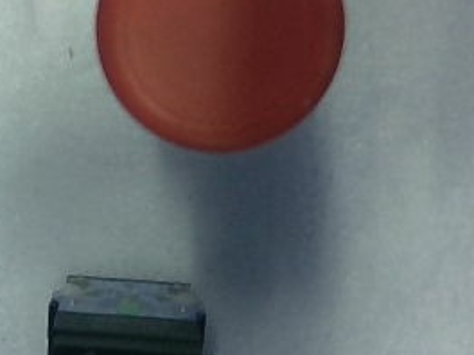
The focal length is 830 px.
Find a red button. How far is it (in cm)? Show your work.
Pixel: (221, 0)
Endpoints: (97, 26), (343, 26)
Size in pixels = 343 − 97 = 246 px
Actual size ≈ 3.7 cm
Depth = focal length × actual size ÷ size in pixels = 830 × 3.7 ÷ 246 = 12.5 cm
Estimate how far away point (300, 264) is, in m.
0.202
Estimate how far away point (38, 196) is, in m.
0.196
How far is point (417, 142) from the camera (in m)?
0.196
